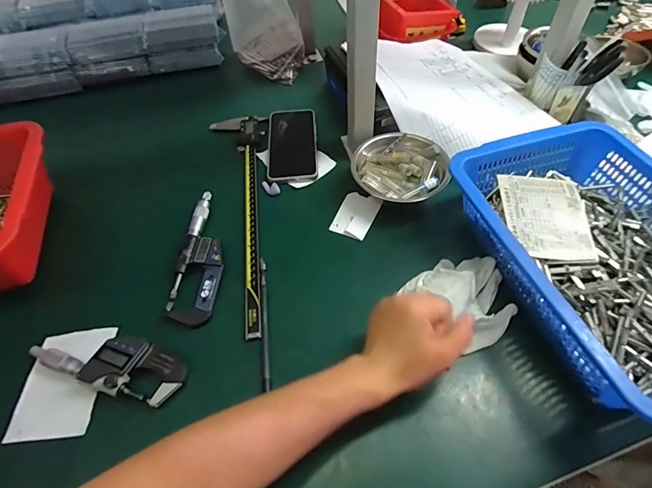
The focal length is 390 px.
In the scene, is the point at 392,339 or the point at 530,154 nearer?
the point at 392,339

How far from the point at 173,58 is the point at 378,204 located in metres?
0.525

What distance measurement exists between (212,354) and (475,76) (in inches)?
22.44

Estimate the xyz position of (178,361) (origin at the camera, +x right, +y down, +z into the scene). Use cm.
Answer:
(-14.6, 11.6, 41.4)

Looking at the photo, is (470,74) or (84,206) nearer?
(470,74)

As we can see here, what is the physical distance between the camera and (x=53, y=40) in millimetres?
705

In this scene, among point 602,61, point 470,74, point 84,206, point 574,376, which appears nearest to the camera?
point 574,376

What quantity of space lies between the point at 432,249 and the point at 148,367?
34.6cm

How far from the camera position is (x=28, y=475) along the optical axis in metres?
0.376

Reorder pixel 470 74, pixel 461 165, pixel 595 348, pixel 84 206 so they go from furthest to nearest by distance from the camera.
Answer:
pixel 84 206
pixel 470 74
pixel 461 165
pixel 595 348

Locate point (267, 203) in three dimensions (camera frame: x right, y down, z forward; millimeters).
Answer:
(-79, -57, 547)

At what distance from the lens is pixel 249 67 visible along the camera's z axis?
2.443 feet

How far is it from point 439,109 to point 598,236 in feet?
0.868

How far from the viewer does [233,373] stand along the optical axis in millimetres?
409

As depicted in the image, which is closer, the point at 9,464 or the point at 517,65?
the point at 9,464

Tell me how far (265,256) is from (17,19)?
782mm

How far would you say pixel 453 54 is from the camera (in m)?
0.664

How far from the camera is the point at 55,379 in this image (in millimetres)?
418

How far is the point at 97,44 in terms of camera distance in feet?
2.417

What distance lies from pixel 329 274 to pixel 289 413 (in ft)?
0.627

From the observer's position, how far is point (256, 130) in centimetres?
63.1

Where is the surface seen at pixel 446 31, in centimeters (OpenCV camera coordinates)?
(23.8, -41.9, 72.9)

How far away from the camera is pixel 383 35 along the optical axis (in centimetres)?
69.5
